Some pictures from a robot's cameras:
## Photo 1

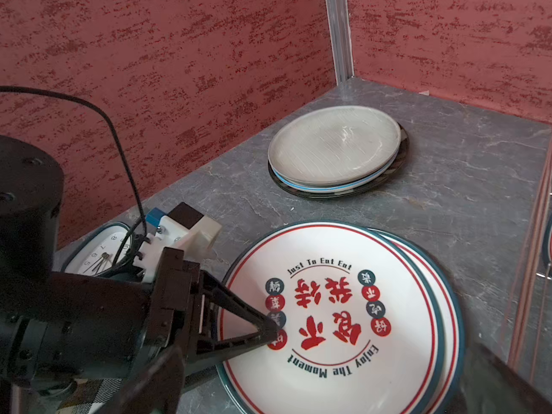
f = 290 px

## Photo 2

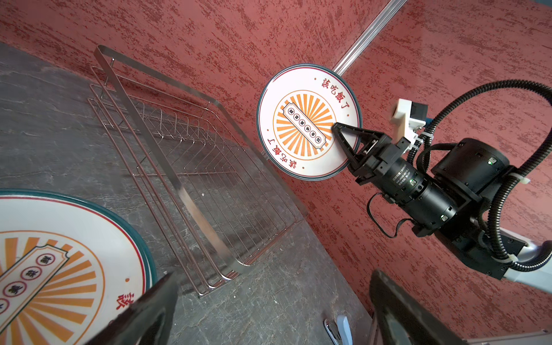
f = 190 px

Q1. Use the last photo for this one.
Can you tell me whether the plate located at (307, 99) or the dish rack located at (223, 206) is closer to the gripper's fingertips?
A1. the plate

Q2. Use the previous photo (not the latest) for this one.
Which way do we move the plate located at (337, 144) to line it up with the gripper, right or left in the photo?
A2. left

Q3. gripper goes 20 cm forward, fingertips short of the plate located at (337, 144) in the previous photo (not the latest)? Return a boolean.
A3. true

